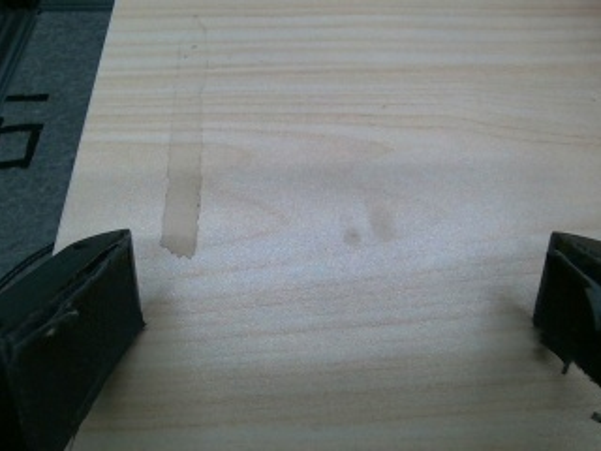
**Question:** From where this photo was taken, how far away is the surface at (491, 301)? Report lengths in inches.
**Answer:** About 3.9 in from the camera.

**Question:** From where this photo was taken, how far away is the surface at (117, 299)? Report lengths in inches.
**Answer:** About 3.1 in from the camera.

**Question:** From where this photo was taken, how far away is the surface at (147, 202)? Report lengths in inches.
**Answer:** About 4.3 in from the camera.

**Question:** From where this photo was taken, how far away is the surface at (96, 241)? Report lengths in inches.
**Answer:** About 3.2 in from the camera.

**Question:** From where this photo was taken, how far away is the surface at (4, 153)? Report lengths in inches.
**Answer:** About 34.9 in from the camera.

